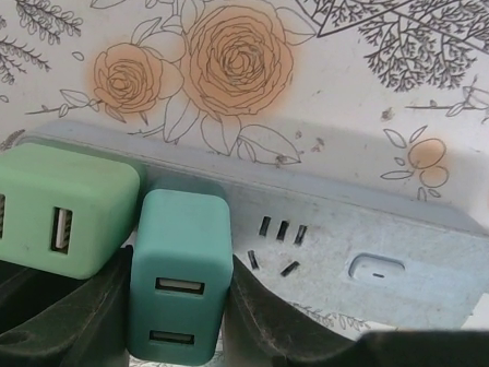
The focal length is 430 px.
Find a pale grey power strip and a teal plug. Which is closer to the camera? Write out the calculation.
Pale grey power strip: pixel (335, 246), depth ≈ 14.9 cm
Teal plug: pixel (182, 253), depth ≈ 11.2 cm
Comparison: 11.2 < 14.9
Answer: teal plug
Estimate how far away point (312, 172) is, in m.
0.168
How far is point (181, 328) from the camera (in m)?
0.120
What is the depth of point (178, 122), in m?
0.168
